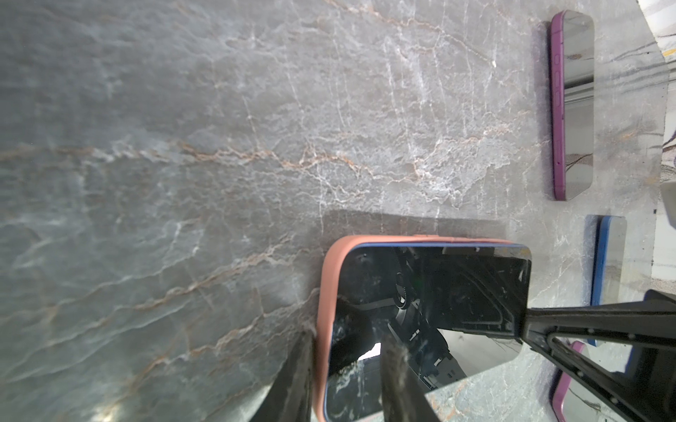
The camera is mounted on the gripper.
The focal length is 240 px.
Query: Along the viewing direction, how far away is the spot at pixel 576,18 in cm?
Result: 19.4
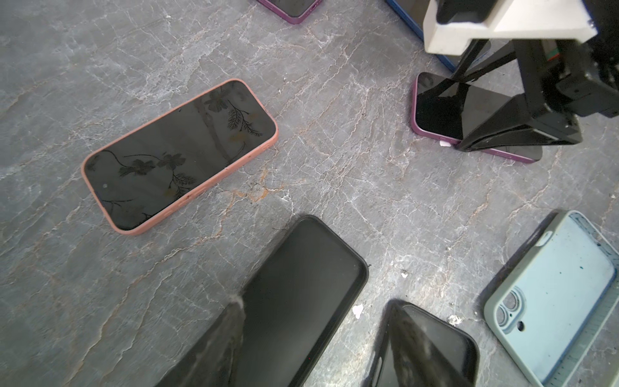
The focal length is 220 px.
Query: Along the viewing direction, how far away is the spot at pixel 213,287 in cm?
Result: 16.8
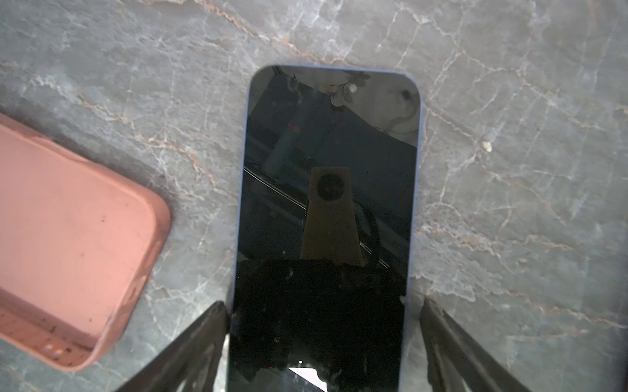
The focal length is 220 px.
Query: Along the viewing direction, how far away is the spot at pixel 94,188 in cm?
Result: 9.8
